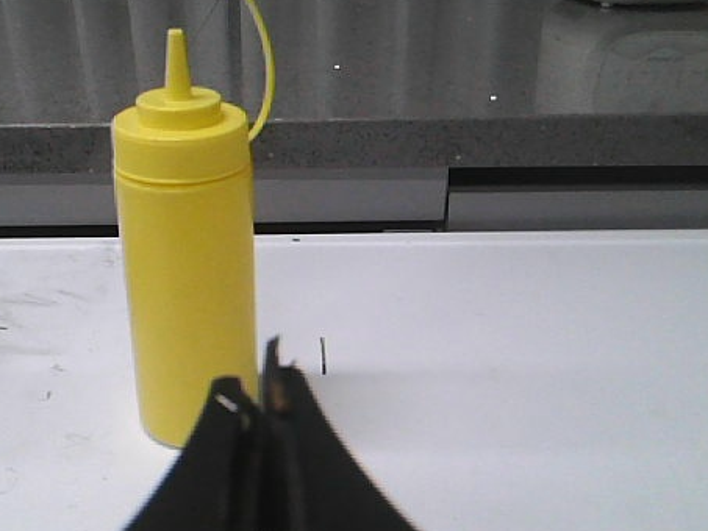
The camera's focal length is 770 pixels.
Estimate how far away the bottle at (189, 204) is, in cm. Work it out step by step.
Real span ≈ 6.3 cm
Opposite edges: (116, 200), (254, 208)
Span in the image = √((254 - 116)² + (208 - 200)²) = 138 px
Depth = focal length × real span / span in the image = 770 × 6.3 / 138 = 35.2 cm
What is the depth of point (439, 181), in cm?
59.0
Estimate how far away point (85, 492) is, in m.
0.360
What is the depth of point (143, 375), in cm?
37.1
